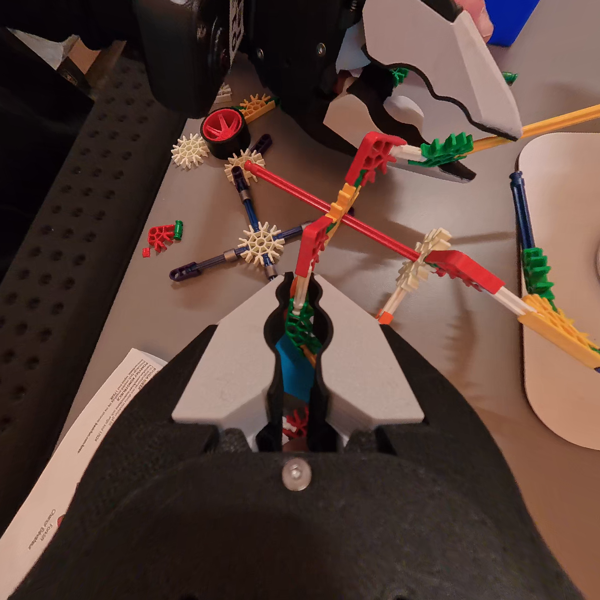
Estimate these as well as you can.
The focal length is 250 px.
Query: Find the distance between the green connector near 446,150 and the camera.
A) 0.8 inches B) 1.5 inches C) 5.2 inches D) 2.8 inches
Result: C
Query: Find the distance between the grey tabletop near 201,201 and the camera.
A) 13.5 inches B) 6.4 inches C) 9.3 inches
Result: C
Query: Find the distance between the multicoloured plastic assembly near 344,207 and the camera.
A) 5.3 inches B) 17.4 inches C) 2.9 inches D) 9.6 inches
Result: A
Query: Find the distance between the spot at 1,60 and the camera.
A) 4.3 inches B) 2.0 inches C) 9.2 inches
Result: C
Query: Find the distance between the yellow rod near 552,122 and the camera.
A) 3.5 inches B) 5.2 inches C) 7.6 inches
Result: B
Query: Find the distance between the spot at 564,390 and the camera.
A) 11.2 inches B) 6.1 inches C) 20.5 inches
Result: B
